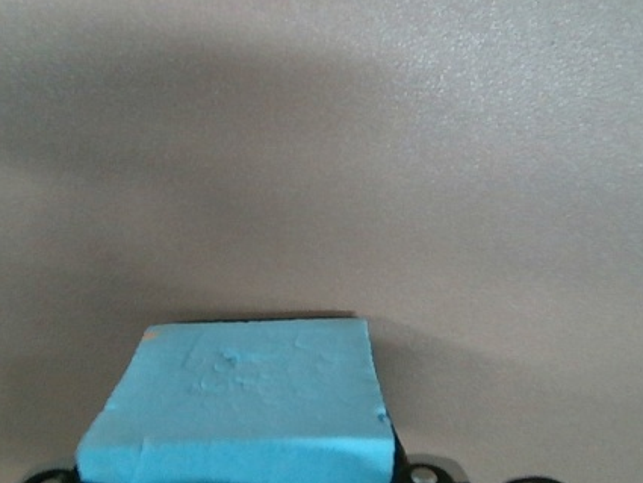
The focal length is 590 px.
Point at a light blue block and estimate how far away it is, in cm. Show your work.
Position in the image: (239, 445)
Endpoints: (80, 442), (394, 442)
Apparent span = 394 − 80 = 314 px
Physical span ≈ 5.9 cm
Distance = focal length × physical span ÷ apparent span = 590 × 5.9 ÷ 314 = 11.1 cm
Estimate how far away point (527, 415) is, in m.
0.17
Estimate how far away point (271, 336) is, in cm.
15.2
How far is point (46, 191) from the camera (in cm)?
16.4
